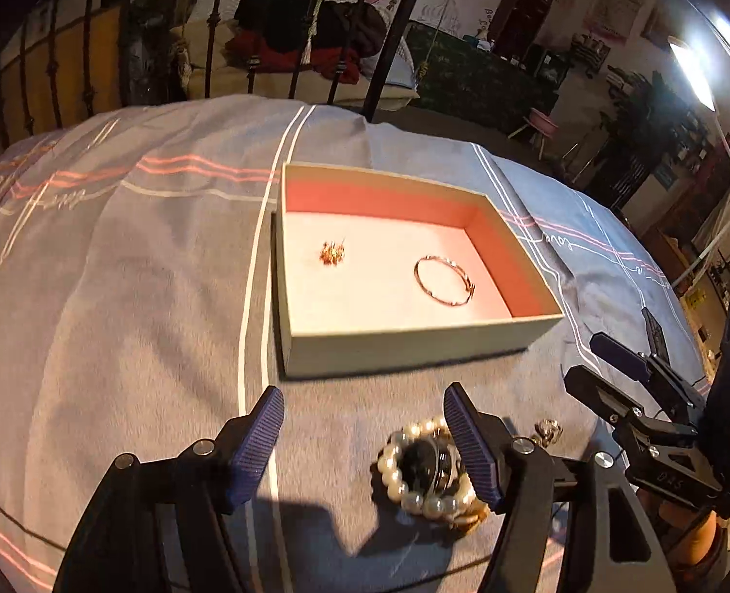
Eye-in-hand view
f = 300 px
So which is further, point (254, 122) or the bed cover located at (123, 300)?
point (254, 122)
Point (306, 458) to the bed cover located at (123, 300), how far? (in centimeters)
15
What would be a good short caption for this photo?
Robot gripper sorting jewelry on a bed
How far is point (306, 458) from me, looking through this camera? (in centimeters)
13
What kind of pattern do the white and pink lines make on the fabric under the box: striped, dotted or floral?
Striped
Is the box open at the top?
Yes, it's open.
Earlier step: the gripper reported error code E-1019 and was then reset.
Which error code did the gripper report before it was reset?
The gripper reported error code E-1019.
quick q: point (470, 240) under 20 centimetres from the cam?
No
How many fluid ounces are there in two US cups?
There are 16 fluid ounces in two US cups.
